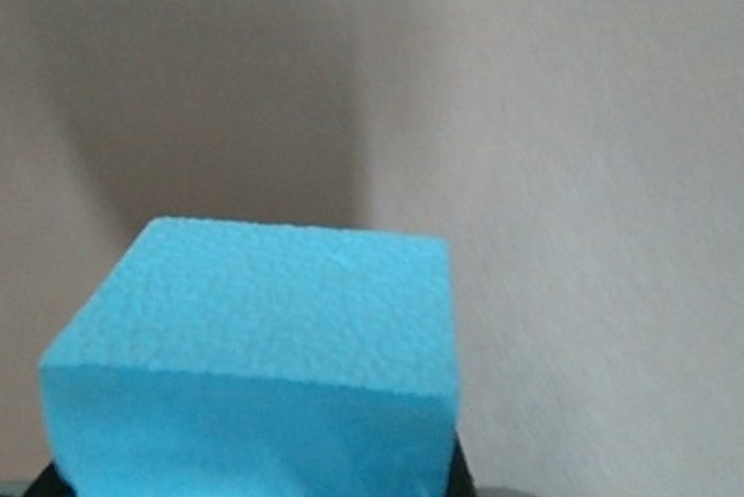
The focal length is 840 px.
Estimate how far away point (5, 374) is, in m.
0.240
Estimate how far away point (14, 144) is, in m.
0.223
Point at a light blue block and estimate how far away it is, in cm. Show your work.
Pixel: (254, 383)
Edges: (50, 441), (452, 441)
Span in the image = 452 − 50 = 402 px
Physical span ≈ 5.8 cm
Depth = focal length × physical span / span in the image = 840 × 5.8 / 402 = 12.1 cm
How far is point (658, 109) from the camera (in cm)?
21.3
